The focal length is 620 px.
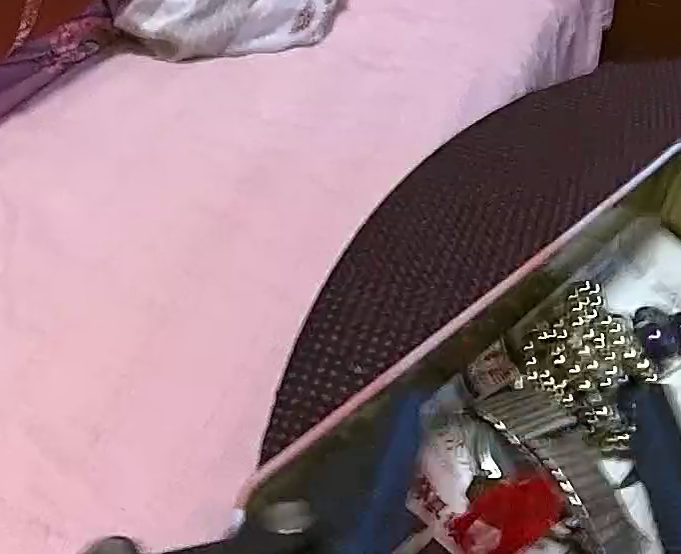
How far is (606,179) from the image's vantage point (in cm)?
25.0

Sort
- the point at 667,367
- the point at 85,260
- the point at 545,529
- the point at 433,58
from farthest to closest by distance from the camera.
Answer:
the point at 433,58, the point at 85,260, the point at 667,367, the point at 545,529

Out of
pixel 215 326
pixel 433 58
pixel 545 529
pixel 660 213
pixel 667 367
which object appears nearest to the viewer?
pixel 545 529

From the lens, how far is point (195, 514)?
313mm

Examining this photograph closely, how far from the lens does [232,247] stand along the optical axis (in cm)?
44.7

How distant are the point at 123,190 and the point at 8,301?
0.138 m

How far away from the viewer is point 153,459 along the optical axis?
13.23 inches

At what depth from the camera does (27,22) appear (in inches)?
21.81

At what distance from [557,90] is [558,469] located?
0.767 feet

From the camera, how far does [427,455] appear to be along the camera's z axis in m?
0.155

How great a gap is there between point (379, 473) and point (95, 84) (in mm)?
650

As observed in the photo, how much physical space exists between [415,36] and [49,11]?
1.402ft

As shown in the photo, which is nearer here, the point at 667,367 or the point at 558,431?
the point at 558,431

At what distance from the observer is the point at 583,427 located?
0.479 feet

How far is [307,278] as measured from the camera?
1.398ft

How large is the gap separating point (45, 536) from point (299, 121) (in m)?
0.404

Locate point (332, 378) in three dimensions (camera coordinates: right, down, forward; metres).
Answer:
(-0.003, 0.031, 0.189)

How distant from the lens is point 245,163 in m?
0.515

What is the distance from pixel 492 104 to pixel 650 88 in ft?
0.999

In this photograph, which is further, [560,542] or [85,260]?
[85,260]

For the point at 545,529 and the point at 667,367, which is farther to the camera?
the point at 667,367

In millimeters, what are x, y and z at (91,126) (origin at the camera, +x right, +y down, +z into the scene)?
(-256, -140, 568)

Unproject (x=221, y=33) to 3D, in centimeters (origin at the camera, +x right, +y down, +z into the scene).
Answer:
(-14.3, -25.7, 63.2)
